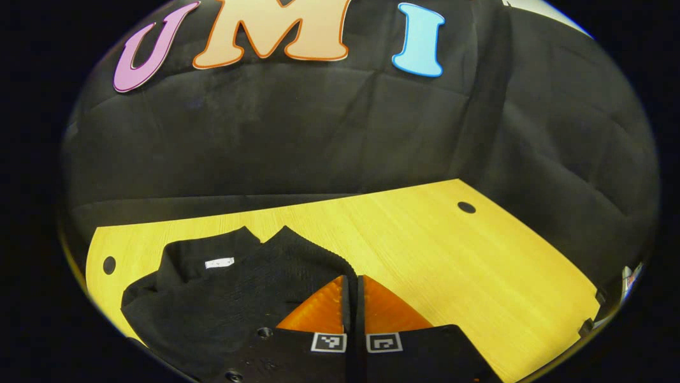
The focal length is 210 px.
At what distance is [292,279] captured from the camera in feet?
0.747

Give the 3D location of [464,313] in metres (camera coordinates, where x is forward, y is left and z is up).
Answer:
(0.190, -0.166, -0.193)

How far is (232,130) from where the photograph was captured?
0.377 m

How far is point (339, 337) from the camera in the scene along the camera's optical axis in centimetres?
6.3

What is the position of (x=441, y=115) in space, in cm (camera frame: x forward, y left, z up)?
(48.4, -28.6, 24.8)

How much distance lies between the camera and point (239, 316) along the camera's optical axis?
17.3 centimetres

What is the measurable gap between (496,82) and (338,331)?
846 millimetres

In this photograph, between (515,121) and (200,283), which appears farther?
(515,121)

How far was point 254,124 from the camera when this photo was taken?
1.270 feet

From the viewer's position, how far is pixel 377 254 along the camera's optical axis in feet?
0.993

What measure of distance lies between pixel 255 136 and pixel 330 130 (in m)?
0.169

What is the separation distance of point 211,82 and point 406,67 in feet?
1.504

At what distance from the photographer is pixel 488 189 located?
1.776 feet

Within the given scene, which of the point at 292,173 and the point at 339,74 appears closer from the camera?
the point at 339,74

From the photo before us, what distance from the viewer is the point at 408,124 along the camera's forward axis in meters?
0.471

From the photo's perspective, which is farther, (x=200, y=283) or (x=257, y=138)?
(x=257, y=138)

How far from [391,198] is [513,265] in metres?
0.330

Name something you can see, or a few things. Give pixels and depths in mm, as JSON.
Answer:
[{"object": "small white tag", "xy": [219, 263], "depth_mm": 243}, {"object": "yellow desk", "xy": [459, 265], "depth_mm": 274}]
